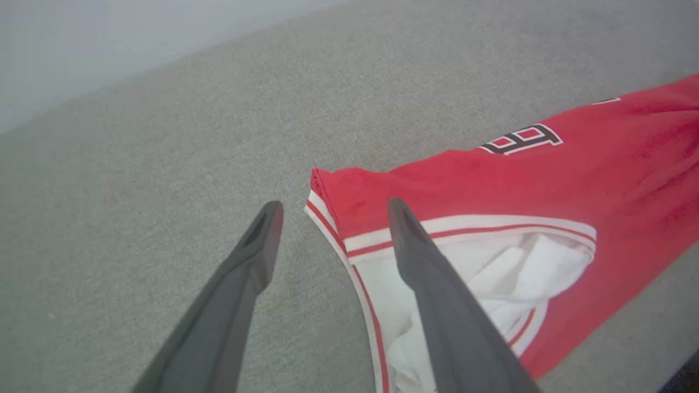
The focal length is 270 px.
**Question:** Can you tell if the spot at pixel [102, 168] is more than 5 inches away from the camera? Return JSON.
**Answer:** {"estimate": true}

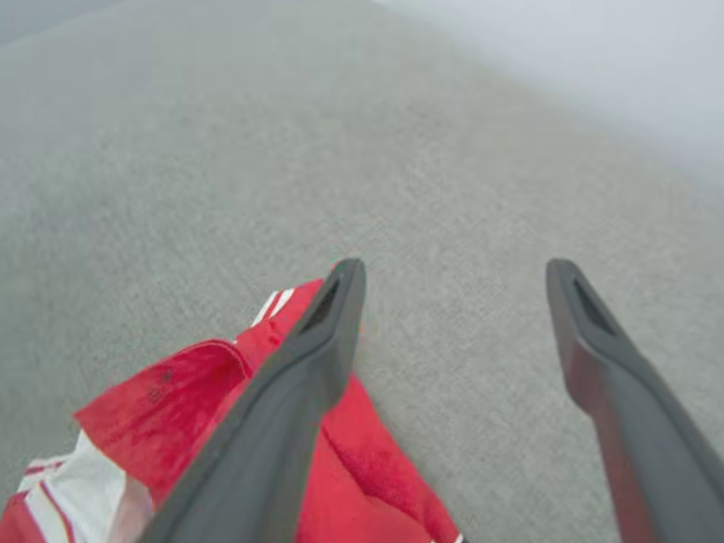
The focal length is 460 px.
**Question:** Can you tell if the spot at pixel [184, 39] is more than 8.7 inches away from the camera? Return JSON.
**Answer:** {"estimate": true}

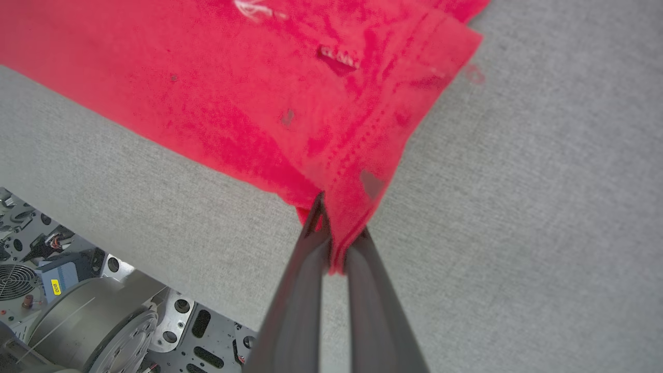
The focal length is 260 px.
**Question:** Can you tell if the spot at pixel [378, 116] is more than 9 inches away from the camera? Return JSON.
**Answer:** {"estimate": false}

